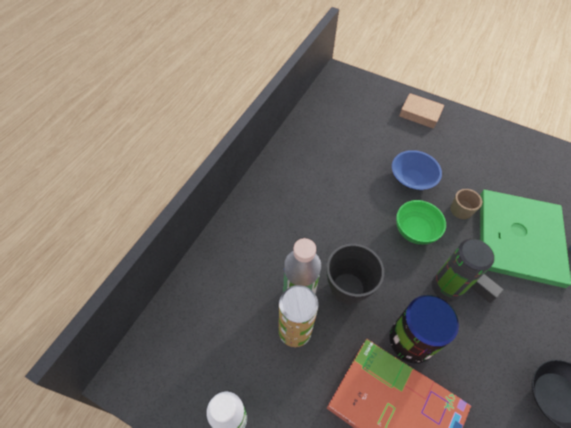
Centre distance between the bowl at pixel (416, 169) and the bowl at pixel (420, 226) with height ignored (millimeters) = 125
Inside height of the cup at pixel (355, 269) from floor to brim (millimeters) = 77
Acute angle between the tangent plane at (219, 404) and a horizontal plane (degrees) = 0
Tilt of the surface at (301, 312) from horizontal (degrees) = 0
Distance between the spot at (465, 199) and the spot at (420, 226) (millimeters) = 115
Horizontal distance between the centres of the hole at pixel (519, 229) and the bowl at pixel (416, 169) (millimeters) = 217
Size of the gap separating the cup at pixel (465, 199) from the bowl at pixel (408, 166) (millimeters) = 40
